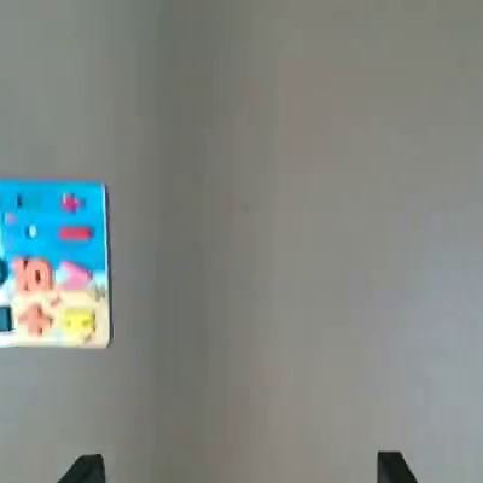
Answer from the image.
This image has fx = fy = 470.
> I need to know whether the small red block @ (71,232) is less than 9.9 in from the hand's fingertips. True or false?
False
